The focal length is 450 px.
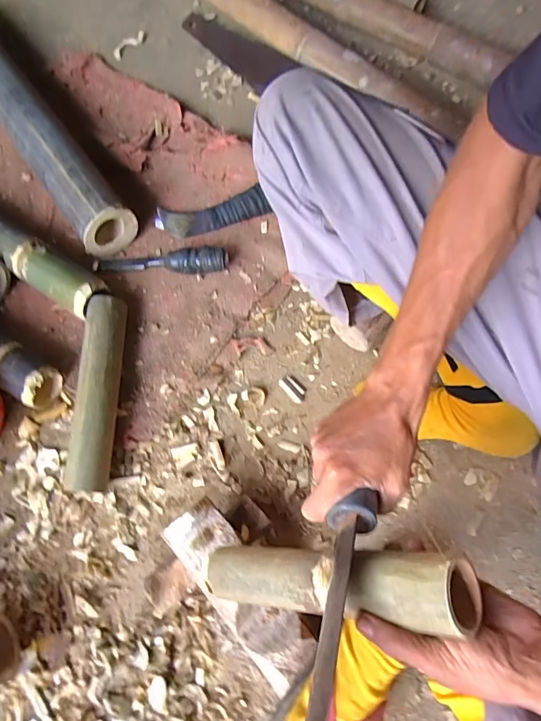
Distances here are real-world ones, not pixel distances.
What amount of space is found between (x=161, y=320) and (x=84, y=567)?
0.34 m

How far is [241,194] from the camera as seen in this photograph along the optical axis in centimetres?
68.0

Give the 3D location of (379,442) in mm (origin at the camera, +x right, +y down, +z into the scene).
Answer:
(82, 65, 356)

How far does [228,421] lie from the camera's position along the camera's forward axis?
0.60 meters

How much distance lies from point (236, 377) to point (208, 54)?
58.7cm

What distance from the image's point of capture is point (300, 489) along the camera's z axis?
57.1 cm

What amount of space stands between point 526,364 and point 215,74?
0.70 metres

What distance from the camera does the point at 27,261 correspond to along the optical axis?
59.0cm

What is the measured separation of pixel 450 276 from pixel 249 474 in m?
0.34

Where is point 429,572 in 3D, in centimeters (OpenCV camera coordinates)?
(10.2, 13.9, 29.7)

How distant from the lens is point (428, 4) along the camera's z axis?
0.80 meters

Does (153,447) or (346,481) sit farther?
(153,447)

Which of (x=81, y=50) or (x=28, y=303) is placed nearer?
(x=28, y=303)

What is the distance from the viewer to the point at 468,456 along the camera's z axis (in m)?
0.59

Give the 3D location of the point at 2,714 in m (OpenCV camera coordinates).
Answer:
(-0.301, 0.396, 0.456)

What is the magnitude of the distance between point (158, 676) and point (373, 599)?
31.7 cm

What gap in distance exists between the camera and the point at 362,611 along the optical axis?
12.58 inches

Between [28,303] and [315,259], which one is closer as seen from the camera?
[315,259]

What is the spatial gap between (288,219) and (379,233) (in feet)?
0.30

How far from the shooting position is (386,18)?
2.519 ft

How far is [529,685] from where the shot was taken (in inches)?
10.74

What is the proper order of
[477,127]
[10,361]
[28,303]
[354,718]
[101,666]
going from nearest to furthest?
1. [477,127]
2. [354,718]
3. [101,666]
4. [10,361]
5. [28,303]

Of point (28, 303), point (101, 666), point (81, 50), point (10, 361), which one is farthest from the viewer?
point (81, 50)
